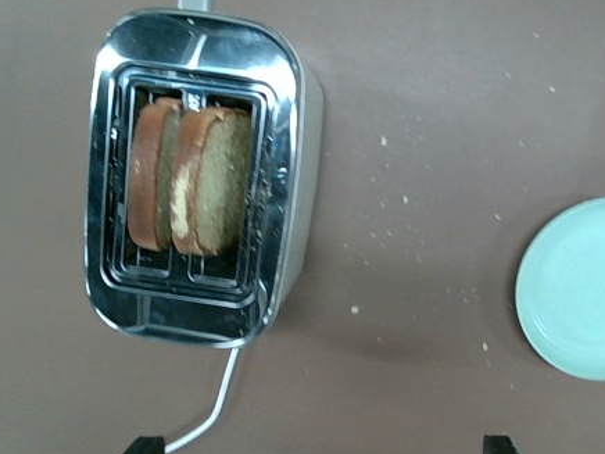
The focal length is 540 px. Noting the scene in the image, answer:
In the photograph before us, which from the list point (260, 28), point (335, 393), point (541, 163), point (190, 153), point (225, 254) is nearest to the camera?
point (190, 153)

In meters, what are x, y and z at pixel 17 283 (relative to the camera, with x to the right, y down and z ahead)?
(-0.318, 0.064, 0.635)

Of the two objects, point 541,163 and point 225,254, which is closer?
point 225,254

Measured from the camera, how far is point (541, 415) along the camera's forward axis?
58.3cm

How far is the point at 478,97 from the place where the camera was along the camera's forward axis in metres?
0.542

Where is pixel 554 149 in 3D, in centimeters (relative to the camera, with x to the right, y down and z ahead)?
(26.3, -8.2, 54.0)

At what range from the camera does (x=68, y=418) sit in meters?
0.654

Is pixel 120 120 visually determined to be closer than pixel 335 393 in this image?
Yes

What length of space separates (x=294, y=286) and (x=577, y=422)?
1.183 ft

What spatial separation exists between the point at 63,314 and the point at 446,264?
17.06 inches

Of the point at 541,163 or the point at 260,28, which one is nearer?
the point at 260,28

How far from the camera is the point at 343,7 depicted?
1.792 feet

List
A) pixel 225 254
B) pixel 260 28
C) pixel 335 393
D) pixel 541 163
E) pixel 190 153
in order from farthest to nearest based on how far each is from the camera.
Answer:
pixel 335 393
pixel 541 163
pixel 225 254
pixel 260 28
pixel 190 153

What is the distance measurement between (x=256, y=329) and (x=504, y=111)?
0.337 metres

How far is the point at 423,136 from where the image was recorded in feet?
1.819

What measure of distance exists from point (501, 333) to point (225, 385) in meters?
0.316

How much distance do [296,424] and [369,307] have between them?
16.5cm

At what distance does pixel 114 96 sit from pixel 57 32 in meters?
0.242

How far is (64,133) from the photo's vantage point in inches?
23.63

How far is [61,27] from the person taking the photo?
0.583m

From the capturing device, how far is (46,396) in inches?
25.69

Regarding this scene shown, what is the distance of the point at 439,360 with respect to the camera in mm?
588

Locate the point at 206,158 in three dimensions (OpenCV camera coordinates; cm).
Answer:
(-6.3, -4.5, 36.7)
